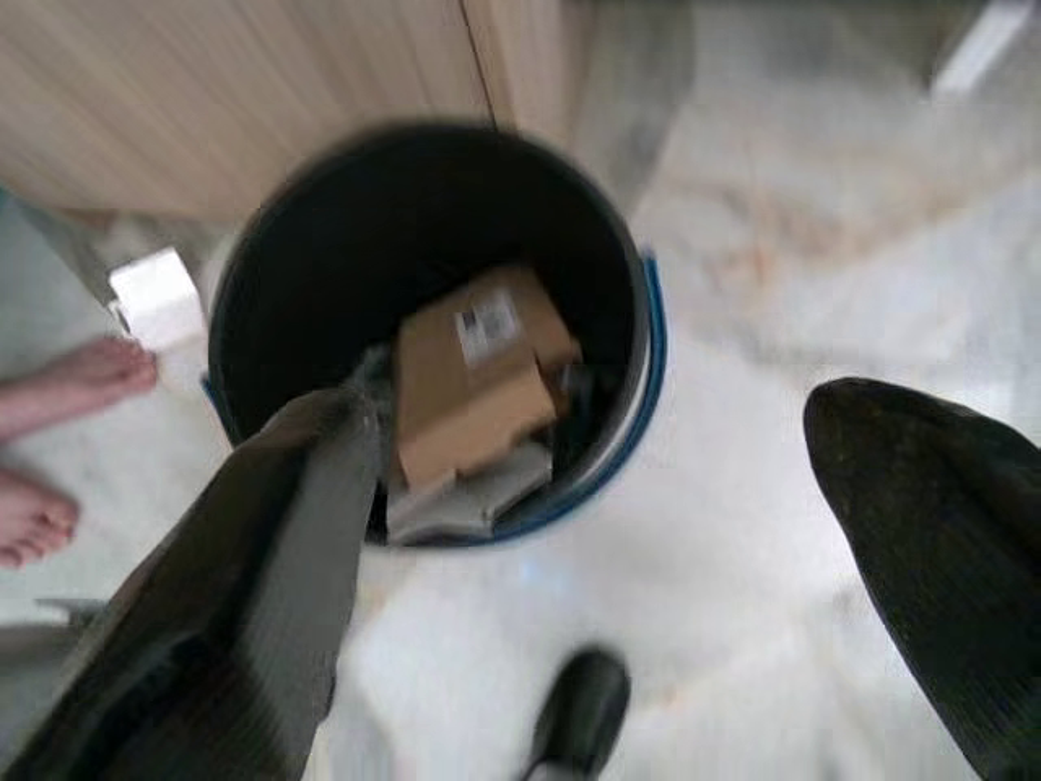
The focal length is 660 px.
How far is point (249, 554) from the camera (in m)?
0.06
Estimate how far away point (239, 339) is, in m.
0.46
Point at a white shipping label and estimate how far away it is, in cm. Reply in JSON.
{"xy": [490, 326], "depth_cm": 50.8}
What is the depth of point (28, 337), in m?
0.82
